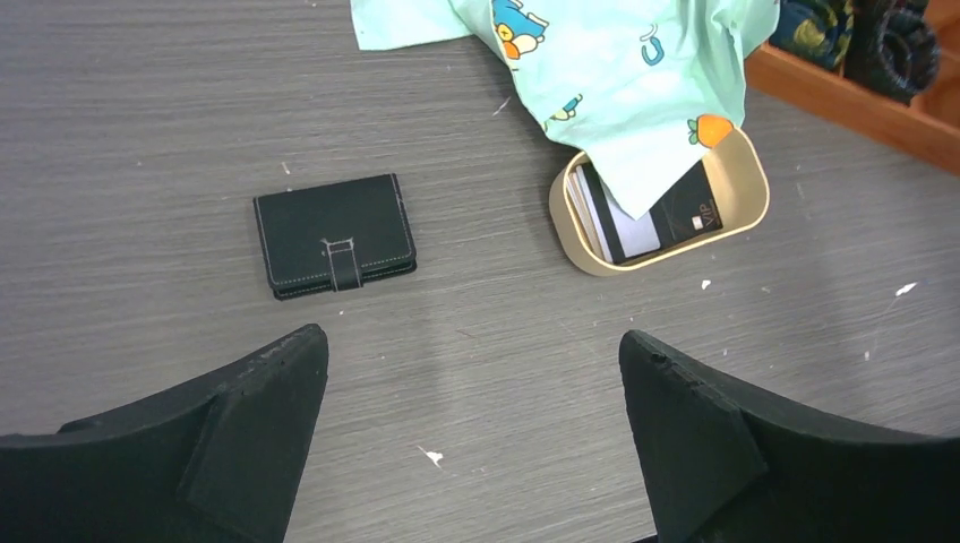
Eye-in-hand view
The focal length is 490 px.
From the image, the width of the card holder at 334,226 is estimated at 4 in.
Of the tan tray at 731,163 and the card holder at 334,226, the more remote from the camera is the tan tray.
